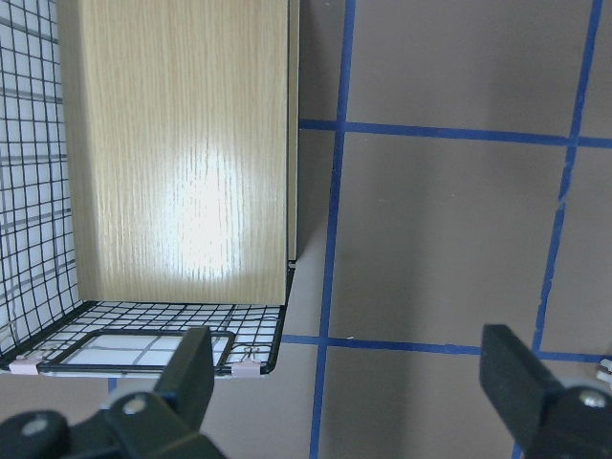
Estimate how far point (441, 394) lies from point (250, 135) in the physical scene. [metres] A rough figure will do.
about 0.35 meters
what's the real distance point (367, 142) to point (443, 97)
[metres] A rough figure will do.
about 0.09 meters
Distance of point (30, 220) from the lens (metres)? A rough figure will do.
about 0.40 meters
